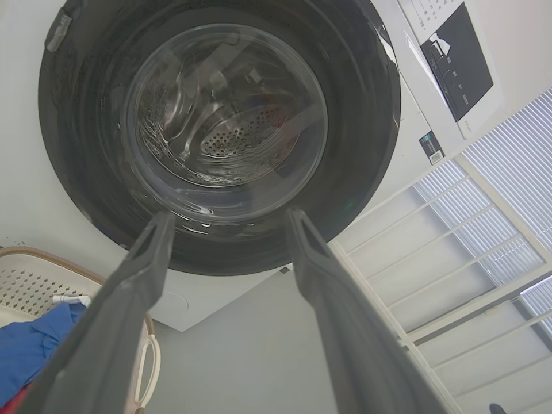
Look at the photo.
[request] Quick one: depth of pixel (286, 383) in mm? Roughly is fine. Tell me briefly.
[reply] The camera's distance to pixel (286, 383) comes out to 986 millimetres.
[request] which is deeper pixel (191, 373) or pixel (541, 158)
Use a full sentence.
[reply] Between pixel (191, 373) and pixel (541, 158), the one lying at greater depth is pixel (541, 158).
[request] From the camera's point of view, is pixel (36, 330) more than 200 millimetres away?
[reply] yes
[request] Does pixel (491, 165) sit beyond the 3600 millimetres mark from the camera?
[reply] no
